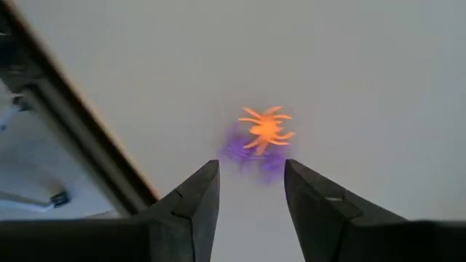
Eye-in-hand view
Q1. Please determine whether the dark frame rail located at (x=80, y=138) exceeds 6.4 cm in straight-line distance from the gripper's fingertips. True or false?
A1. True

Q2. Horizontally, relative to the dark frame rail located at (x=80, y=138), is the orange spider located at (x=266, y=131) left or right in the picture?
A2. right

